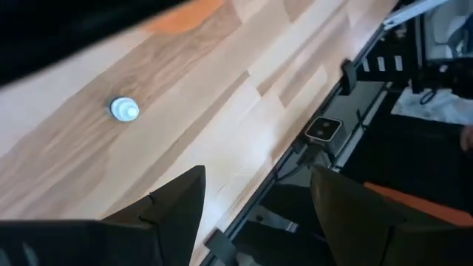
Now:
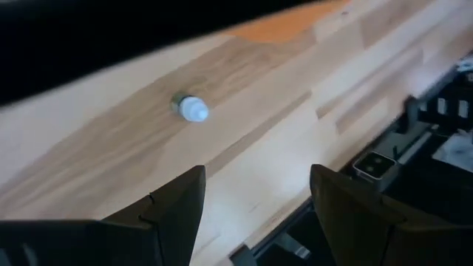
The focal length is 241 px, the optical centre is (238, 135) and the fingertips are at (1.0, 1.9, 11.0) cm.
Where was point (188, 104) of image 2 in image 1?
[117, 105]
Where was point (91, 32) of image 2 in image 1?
out of view
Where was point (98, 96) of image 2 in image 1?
[22, 114]
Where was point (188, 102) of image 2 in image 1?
[117, 103]
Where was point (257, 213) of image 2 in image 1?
[224, 195]
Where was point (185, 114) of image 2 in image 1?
[117, 115]
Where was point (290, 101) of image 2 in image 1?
[229, 84]
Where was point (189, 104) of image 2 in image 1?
[118, 105]
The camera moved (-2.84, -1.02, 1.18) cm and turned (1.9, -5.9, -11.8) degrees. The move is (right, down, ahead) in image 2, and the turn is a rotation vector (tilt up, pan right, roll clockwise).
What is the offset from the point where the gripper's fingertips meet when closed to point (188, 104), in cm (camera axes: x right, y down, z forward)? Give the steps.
In image 1: (117, 105)
Lens distortion: small
Corrected for the turn = (117, 105) rotated by (-1.9, 5.9, 11.8) degrees = (154, 94)
Disparity in x = 154 - 188 = -34 px
Pixels from centre = 154 - 238 = -84 px
Depth = (focal length * move right - pixels from centre * move ahead) / disparity = (241 * (-2.84) - (-84) * 1.18) / (-34) = (-684.44 - (-99.12)) / (-34) = -585.32 / (-34) = 17.2 cm
Right of the camera = (x - centre x) * depth / focal length = (188 - 238) * 17.2 / 241 = -3.6 cm
Down from the camera = (y - centre y) * depth / focal length = (104 - 135) * 17.2 / 241 = -2.2 cm
From the fingertips = (right, down, depth) - fingertips = (-3.6, -2.2, 17.2) - (1.0, 1.9, 11.0) = (-4.6, -4.1, 6.2) cm
Would the fingertips close on that exact spot? no
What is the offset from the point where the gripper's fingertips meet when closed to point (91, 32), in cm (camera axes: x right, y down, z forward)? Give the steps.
In image 1: out of view, so can't triangulate
Estimated depth ≈ 16.0 cm
Right of the camera ≈ -9.9 cm
Down from the camera ≈ -7.0 cm
From the fingertips = (right, down, depth) - fingertips = (-9.9, -7.0, 16.0) - (1.0, 1.9, 11.0) = (-10.9, -8.9, 5.0) cm
Would the fingertips close on that exact spot? no
